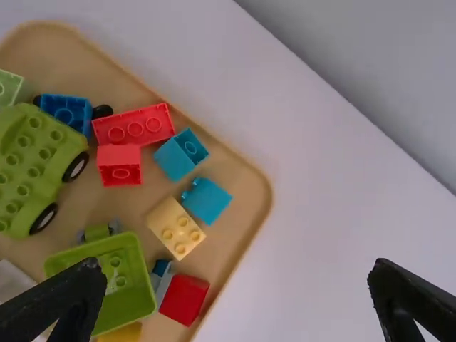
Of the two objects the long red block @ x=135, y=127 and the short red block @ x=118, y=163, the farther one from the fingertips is the long red block.
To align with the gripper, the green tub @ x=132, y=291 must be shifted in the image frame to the right.
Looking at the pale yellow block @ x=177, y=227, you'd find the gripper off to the right in this shot.
